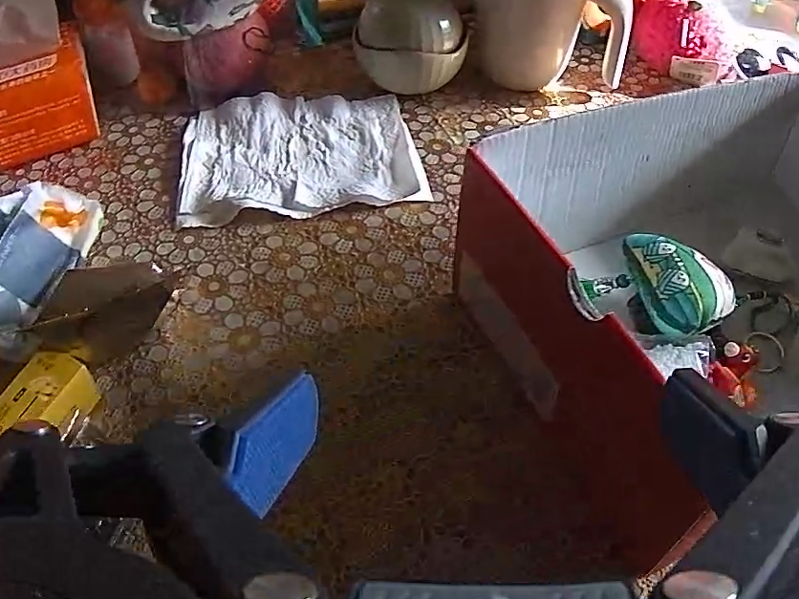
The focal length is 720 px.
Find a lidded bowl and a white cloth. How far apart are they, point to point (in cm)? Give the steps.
Lidded bowl: pixel (412, 35), depth ≈ 52.8 cm
White cloth: pixel (302, 156), depth ≈ 50.2 cm
Offset in the image plane ≈ 12.0 cm
Depth offset = 52.8 - 50.2 = 2.6 cm
Straight-line distance = sqrt(offset in the image plane^2 + depth offset^2) = sqrt(12.0^2 + 2.6^2) = 12.3 cm
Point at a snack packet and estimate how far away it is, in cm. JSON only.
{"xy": [17, 257], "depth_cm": 34.4}
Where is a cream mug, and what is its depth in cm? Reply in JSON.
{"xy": [547, 13], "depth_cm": 55.0}
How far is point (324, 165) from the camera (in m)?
0.498
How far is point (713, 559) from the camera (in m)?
0.064
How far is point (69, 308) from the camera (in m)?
0.314
